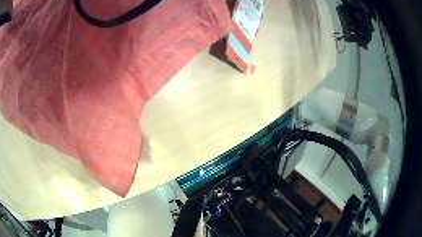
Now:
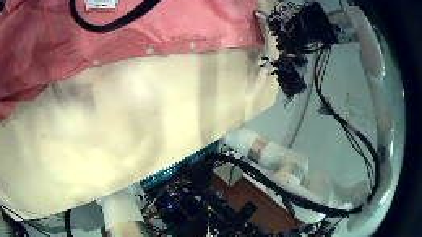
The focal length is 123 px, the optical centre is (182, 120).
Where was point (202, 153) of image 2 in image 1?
[272, 130]
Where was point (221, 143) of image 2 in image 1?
[296, 115]
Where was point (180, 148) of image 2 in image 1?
[260, 105]
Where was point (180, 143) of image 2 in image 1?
[261, 92]
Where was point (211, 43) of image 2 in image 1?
out of view
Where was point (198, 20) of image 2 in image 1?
out of view
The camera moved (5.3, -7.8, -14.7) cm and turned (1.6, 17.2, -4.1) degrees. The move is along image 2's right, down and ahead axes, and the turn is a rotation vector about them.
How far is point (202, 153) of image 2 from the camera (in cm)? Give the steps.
In image 1: (272, 130)
Lens distortion: too large to triangulate
Estimated depth ≈ 44.2 cm
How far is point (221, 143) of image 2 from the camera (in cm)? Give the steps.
In image 1: (296, 115)
Lens distortion: too large to triangulate
Estimated depth ≈ 46.9 cm
